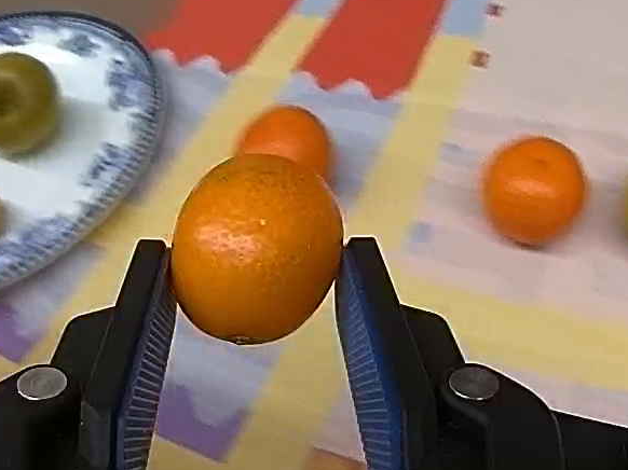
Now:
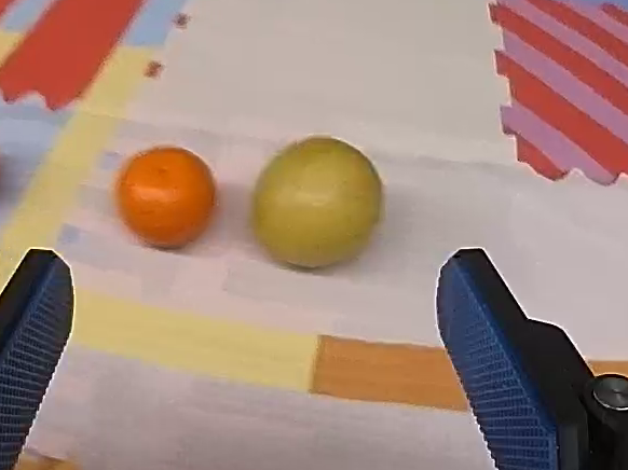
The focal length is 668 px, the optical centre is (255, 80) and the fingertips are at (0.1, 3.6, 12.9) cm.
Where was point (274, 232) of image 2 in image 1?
out of view
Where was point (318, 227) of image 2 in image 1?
out of view
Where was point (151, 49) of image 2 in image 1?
[470, 38]
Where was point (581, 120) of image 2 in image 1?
out of view
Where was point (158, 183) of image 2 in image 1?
[537, 175]
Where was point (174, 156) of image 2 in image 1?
[548, 147]
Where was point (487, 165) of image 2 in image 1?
out of view
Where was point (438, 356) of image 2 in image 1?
out of view
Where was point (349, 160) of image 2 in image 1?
out of view
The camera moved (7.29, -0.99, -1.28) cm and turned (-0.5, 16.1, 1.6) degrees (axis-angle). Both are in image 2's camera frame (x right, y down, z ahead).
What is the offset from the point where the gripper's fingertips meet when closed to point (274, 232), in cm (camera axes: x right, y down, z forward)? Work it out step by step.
In image 1: out of view, so can't triangulate
Depth by eye: about 24.1 cm
Right of the camera = (x - centre x) * depth / focal length = (274 - 255) * 24.1 / 668 = 0.7 cm
Down from the camera = (y - centre y) * depth / focal length = (232 - 80) * 24.1 / 668 = 5.5 cm
From the fingertips = (right, down, depth) - fingertips = (0.7, 5.5, 24.1) - (0.1, 3.6, 12.9) = (0.6, 1.9, 11.2) cm
If I closed now, would that point be between the fingertips? no
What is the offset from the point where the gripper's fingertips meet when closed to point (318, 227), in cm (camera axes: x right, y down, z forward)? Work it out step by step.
In image 1: out of view, so can't triangulate
Depth by eye: about 23.4 cm
Right of the camera: about 2.3 cm
Down from the camera: about 5.3 cm
From the fingertips = (right, down, depth) - fingertips = (2.3, 5.3, 23.4) - (0.1, 3.6, 12.9) = (2.2, 1.7, 10.5) cm
If I closed now, would that point be between the fingertips? no
